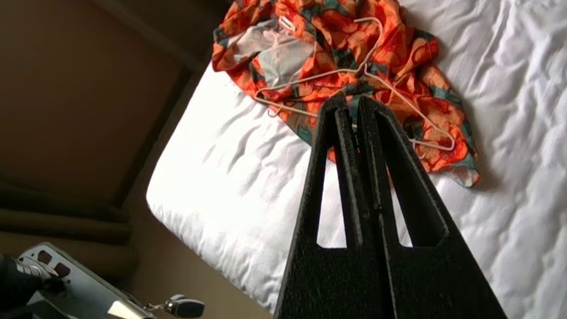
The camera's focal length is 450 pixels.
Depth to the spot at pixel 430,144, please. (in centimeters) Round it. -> Estimated at 74 cm.
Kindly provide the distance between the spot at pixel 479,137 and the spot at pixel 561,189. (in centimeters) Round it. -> 14 cm or so.
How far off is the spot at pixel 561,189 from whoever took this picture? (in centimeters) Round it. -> 63 cm or so.
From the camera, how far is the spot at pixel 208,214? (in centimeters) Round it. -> I'd say 93 cm.
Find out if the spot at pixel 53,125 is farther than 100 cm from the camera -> yes
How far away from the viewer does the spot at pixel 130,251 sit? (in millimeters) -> 1777 mm or so.
